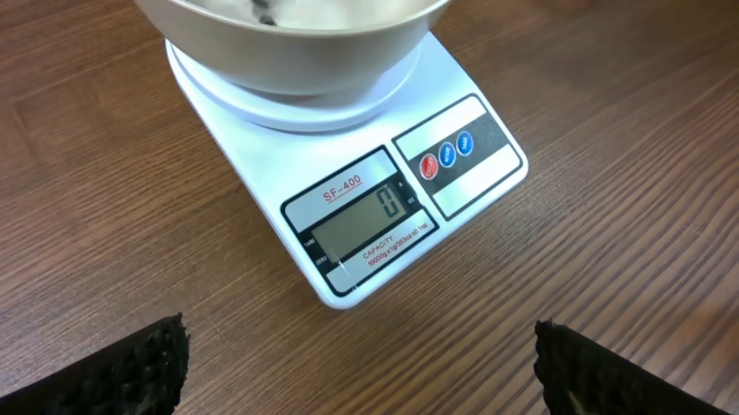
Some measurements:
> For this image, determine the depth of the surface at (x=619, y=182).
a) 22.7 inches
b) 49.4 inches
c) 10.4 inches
c
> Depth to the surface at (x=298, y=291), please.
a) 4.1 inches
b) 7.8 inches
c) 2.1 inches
b
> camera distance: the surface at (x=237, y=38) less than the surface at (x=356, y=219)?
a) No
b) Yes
b
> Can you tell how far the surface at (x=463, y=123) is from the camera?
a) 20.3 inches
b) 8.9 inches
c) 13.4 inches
b
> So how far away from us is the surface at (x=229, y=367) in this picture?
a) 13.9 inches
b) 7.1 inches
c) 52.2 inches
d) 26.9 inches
b
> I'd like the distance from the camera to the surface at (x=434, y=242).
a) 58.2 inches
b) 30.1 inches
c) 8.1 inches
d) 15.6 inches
c
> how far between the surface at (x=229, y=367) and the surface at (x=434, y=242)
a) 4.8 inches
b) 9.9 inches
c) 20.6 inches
a
